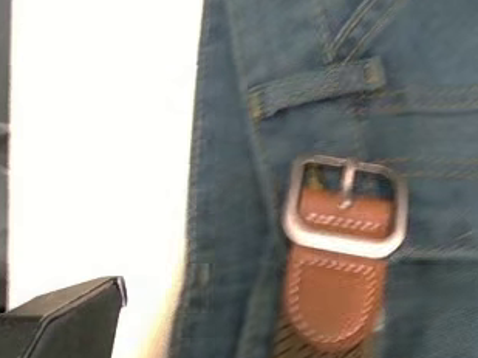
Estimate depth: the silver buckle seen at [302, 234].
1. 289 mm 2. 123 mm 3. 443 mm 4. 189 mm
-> 4
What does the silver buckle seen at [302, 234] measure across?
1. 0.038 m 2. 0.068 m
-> 1
